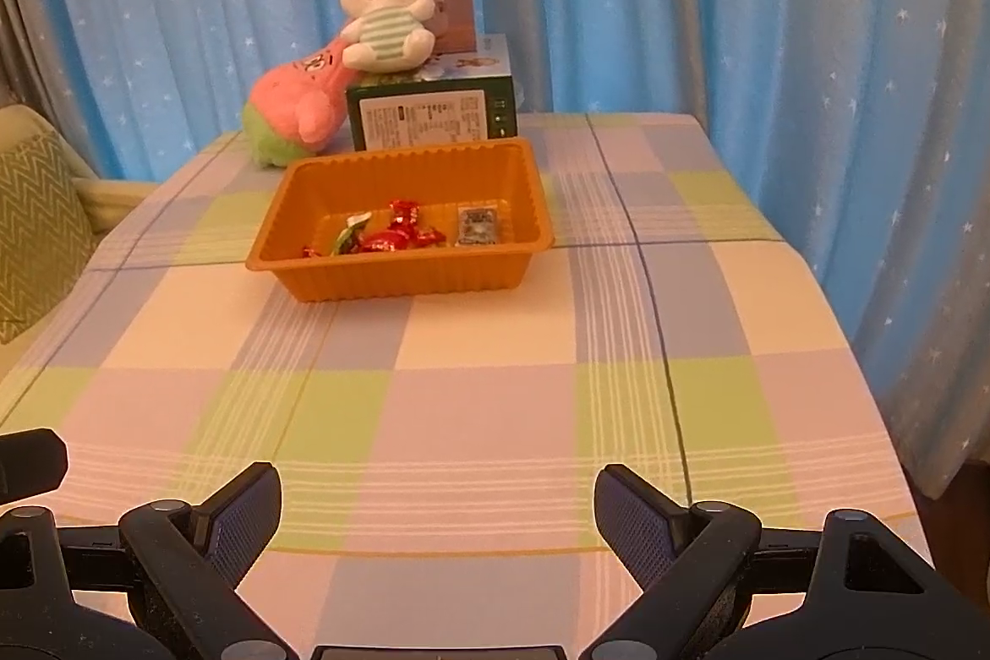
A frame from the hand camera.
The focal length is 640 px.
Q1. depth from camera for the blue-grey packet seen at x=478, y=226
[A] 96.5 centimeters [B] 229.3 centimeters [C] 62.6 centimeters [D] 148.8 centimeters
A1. C

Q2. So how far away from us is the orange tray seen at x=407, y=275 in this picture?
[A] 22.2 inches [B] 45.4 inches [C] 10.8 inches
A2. A

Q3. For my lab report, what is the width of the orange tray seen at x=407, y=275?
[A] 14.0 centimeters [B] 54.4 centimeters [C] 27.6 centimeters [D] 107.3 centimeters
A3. C

